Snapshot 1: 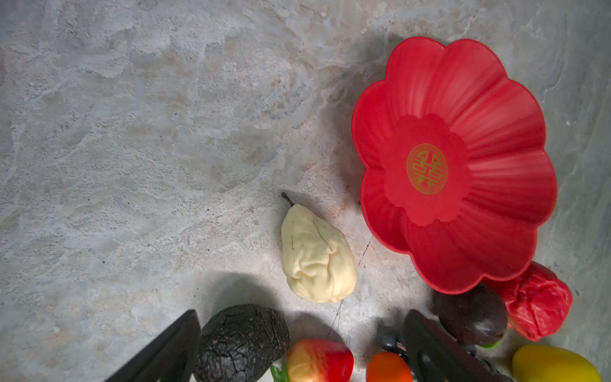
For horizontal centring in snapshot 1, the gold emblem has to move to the left.
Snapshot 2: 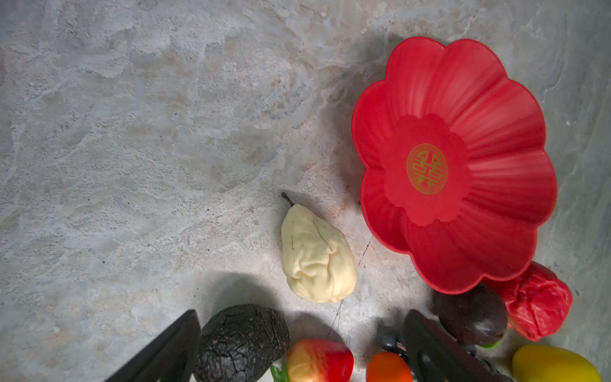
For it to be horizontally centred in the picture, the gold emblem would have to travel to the left.
